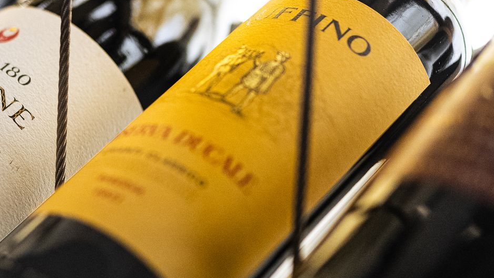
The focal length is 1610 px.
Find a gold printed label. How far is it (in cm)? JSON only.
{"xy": [243, 143], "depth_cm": 45.4}
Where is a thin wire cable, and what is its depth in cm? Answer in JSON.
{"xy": [310, 70], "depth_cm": 41.5}
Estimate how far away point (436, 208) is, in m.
0.419
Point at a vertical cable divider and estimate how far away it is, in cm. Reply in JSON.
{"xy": [66, 114], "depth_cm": 49.1}
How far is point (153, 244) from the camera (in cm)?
43.3
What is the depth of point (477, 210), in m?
0.413
